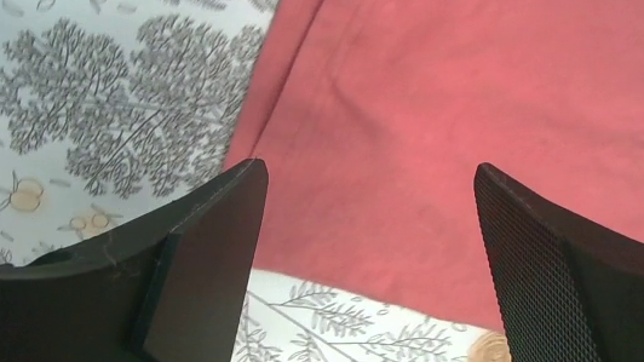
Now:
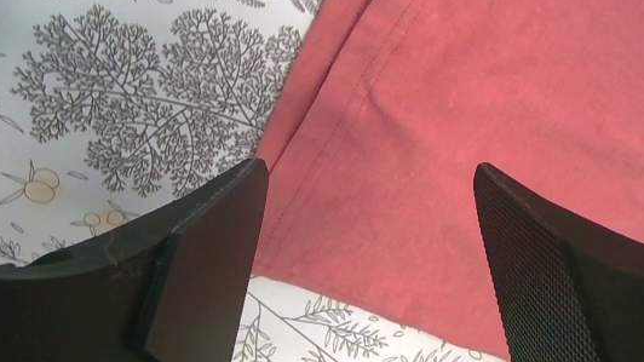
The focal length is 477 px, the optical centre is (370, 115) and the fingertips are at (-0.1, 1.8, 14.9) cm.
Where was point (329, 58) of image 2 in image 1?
[292, 54]
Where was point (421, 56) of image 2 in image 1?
[381, 45]
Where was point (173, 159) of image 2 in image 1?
[150, 161]
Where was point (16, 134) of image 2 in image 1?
out of view
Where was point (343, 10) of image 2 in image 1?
[300, 6]
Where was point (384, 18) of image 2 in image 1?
[341, 11]
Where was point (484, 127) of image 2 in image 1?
[449, 109]
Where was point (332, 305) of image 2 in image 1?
[316, 289]
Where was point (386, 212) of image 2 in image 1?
[360, 197]
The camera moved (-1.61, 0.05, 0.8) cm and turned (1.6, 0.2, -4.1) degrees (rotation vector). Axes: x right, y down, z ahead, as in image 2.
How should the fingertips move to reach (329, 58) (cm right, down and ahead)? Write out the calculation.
Match in image 1: (292, 54)
Lens distortion: small
Corrected for the turn = (292, 54) rotated by (-1.6, -0.2, 4.1) degrees = (295, 62)
Shift in x = 295 − 329 = -34 px
Pixels from centre = 295 − 370 = -75 px
Depth = (focal length × move right − pixels from centre × move ahead) ÷ shift = (477 × (-1.61) − (-75) × 0.8) ÷ (-34) = (-767.97 − (-60)) ÷ (-34) = -707.97 ÷ (-34) = 20.8 cm
Right of the camera = (x − centre x) × depth ÷ focal length = (329 − 370) × 20.8 ÷ 477 = -1.8 cm
Down from the camera = (y − centre y) × depth ÷ focal length = (58 − 115) × 20.8 ÷ 477 = -2.5 cm
From the fingertips = (right, down, depth) − fingertips = (-1.8, -2.5, 20.8) − (-0.1, 1.8, 14.9) = (-1.7, -4.3, 5.9) cm
Would closing now pinch that exact spot? no
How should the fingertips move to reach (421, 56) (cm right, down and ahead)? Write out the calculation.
Match in image 1: (381, 45)
Lens distortion: small
Corrected for the turn = (381, 45) rotated by (-1.6, -0.2, 4.1) degrees = (384, 59)
Shift in x = 384 − 421 = -37 px
Pixels from centre = 384 − 370 = 14 px
Depth = (focal length × move right − pixels from centre × move ahead) ÷ shift = (477 × (-1.61) − 14 × 0.8) ÷ (-37) = (-767.97 − 11.2) ÷ (-37) = -779.17 ÷ (-37) = 21.1 cm
Right of the camera = (x − centre x) × depth ÷ focal length = (421 − 370) × 21.1 ÷ 477 = 2.3 cm
Down from the camera = (y − centre y) × depth ÷ focal length = (56 − 115) × 21.1 ÷ 477 = -2.6 cm
From the fingertips = (right, down, depth) − fingertips = (2.3, -2.6, 21.1) − (-0.1, 1.8, 14.9) = (2.4, -4.4, 6.2) cm
Would closing now pinch that exact spot? no
